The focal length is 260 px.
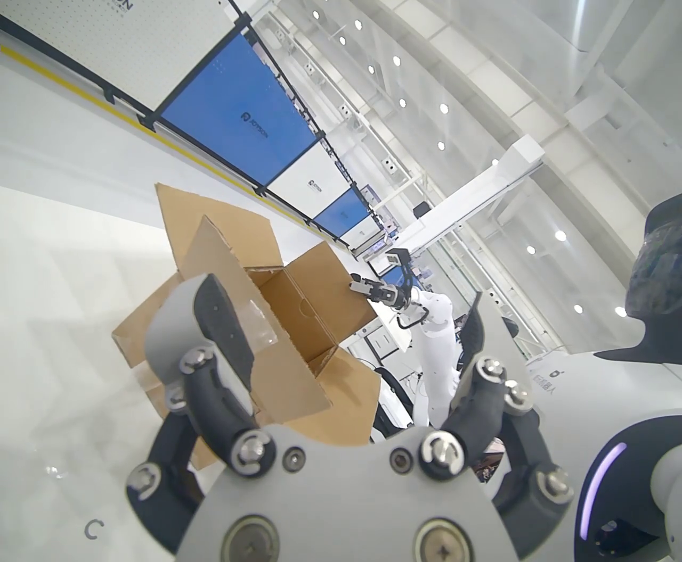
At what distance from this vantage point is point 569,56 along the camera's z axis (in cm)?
329.8

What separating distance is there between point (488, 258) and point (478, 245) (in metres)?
0.43

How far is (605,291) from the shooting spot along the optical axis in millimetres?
4699

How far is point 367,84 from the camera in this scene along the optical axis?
6.36 meters

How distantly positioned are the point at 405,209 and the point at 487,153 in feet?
7.21

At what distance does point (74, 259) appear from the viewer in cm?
36.6

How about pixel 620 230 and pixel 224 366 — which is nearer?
pixel 224 366

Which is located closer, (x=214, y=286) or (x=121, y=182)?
(x=214, y=286)

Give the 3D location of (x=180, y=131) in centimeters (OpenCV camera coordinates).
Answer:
(-149.2, -134.5, 218.9)

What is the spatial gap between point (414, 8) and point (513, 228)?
510.2cm

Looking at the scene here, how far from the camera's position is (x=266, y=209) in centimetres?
325.9

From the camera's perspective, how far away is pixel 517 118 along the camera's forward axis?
4.19 meters

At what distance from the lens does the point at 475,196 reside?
15.312 feet

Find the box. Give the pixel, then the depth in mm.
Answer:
(299, 319), 609 mm

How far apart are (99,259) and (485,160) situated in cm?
642.9

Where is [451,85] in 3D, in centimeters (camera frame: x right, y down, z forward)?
(211.5, -398.9, 498.2)

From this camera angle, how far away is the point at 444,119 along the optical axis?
5454 mm

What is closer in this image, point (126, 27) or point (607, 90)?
point (126, 27)
